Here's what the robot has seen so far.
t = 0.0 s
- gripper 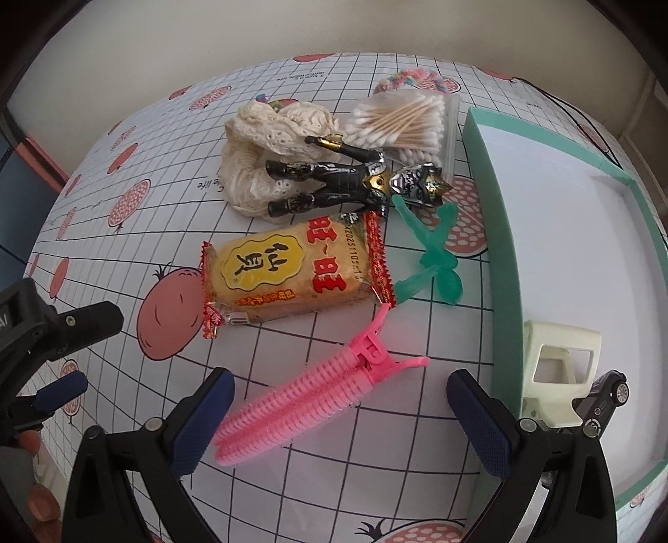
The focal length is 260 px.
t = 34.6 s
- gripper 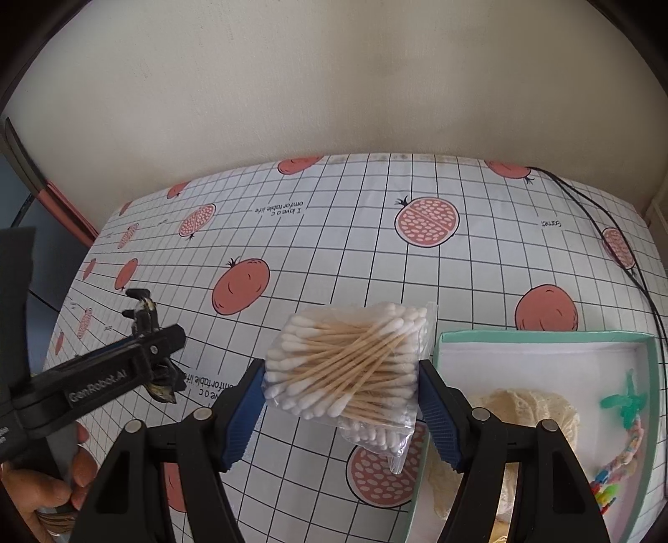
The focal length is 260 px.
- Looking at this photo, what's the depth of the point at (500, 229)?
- around 8.4 inches
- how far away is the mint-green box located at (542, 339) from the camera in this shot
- around 5.7 inches
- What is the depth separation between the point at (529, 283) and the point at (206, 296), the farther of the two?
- around 2.9 inches
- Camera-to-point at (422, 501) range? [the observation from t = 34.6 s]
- around 4.4 inches
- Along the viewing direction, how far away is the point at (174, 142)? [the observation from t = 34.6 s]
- around 13.7 inches
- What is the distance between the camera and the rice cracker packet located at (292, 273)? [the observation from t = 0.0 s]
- around 4.5 inches
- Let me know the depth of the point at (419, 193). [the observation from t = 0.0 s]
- around 5.2 inches
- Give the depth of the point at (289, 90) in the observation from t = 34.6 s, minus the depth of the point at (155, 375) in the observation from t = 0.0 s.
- 5.3 inches
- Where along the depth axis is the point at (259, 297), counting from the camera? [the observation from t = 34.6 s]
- around 9.4 inches
